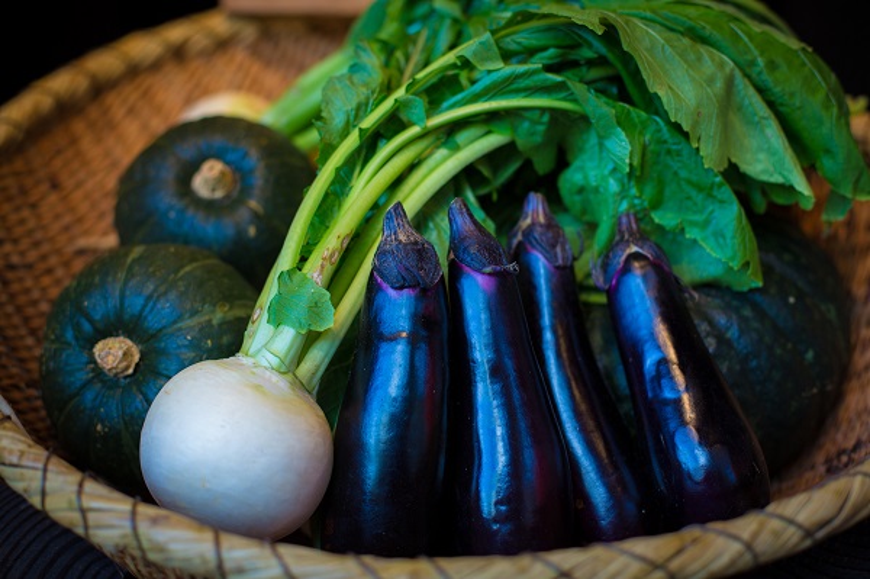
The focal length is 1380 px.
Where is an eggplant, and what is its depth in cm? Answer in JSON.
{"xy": [498, 409], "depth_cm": 58.7}
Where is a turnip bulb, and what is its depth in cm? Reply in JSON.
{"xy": [237, 449], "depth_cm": 57.2}
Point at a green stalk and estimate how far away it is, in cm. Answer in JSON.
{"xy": [357, 203], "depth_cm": 64.9}
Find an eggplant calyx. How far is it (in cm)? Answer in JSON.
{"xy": [405, 254], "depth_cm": 59.7}
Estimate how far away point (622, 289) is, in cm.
65.3
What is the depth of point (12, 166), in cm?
85.9
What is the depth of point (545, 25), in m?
0.689
